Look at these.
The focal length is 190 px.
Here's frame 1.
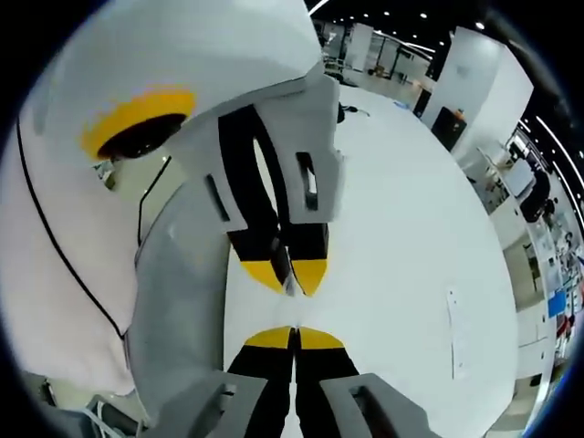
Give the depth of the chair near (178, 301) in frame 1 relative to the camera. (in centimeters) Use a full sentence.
Measured from the camera, the chair near (178, 301) in frame 1 is 28.1 centimetres away.
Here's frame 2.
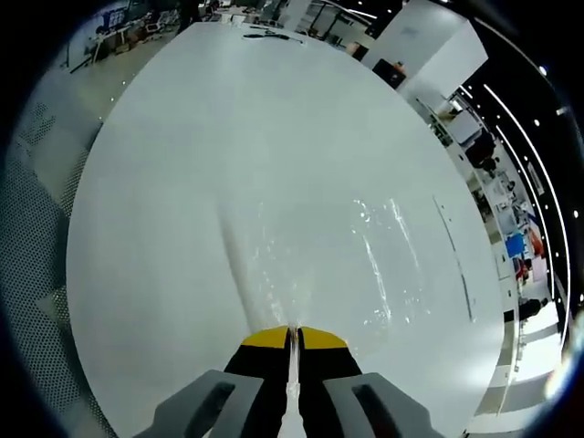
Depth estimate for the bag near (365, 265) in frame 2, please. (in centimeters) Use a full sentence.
As far as I can tell, the bag near (365, 265) in frame 2 is 18.5 centimetres from the camera.
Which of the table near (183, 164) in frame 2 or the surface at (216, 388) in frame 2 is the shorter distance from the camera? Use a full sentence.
For the table near (183, 164) in frame 2 versus the surface at (216, 388) in frame 2, closer to the camera is the surface at (216, 388) in frame 2.
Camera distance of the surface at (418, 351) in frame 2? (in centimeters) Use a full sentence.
The surface at (418, 351) in frame 2 sits 17.0 centimetres from the camera.
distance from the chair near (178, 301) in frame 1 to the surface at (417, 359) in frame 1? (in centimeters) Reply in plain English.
Straight-line distance, the chair near (178, 301) in frame 1 to the surface at (417, 359) in frame 1: 52.6 centimetres.
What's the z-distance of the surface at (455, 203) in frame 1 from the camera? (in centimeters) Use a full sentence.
The z-distance from the camera to the surface at (455, 203) in frame 1 is 60.2 centimetres.
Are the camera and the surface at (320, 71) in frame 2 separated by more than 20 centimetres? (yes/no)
Yes.
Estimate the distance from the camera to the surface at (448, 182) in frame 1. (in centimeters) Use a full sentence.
The camera is separated from the surface at (448, 182) in frame 1 by 66.9 centimetres.
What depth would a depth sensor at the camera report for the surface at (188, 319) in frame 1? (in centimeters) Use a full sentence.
As far as I can tell, the surface at (188, 319) in frame 1 is 28.4 centimetres from the camera.
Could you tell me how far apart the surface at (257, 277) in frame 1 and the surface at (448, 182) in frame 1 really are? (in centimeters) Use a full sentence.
The straight-line distance between the surface at (257, 277) in frame 1 and the surface at (448, 182) in frame 1 is 97.6 centimetres.
